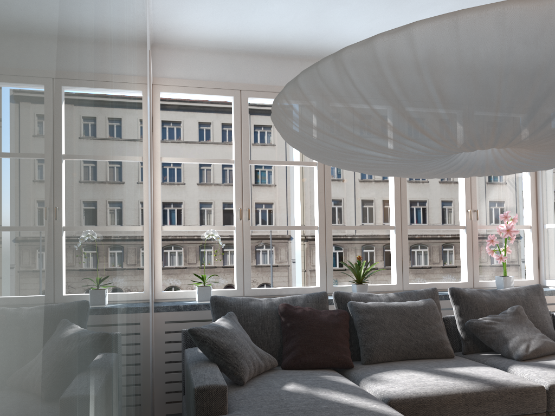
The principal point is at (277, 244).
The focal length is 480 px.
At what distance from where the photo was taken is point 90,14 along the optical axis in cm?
56

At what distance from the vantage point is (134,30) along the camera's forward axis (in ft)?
4.76

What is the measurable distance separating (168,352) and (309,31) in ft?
8.39

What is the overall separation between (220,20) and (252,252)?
181ft

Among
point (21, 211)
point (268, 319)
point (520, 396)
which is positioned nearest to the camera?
point (21, 211)

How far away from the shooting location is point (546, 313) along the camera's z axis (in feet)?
11.9

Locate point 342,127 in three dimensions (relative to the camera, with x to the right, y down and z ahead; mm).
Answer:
(188, -335, 1379)

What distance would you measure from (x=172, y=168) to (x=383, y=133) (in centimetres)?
6074

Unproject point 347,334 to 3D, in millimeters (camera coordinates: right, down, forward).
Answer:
(453, 588, 3116)

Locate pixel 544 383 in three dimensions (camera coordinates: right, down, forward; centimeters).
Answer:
(149, 78, 268)

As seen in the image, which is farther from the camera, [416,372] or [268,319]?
[268,319]

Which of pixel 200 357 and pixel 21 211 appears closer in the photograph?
pixel 21 211

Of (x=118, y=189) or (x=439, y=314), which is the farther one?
(x=439, y=314)

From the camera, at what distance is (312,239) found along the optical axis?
5495cm

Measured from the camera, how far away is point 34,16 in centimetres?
31

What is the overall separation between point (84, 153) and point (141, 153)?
140 centimetres

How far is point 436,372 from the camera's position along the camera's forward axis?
2.80 meters

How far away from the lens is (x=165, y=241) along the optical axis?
59752 millimetres

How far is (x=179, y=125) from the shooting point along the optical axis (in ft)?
196

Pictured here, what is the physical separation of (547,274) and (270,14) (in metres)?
15.2

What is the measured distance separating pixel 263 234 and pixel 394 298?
55.0 metres

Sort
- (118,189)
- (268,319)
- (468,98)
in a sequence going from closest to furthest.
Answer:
(118,189) → (468,98) → (268,319)

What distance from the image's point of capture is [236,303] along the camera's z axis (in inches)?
125
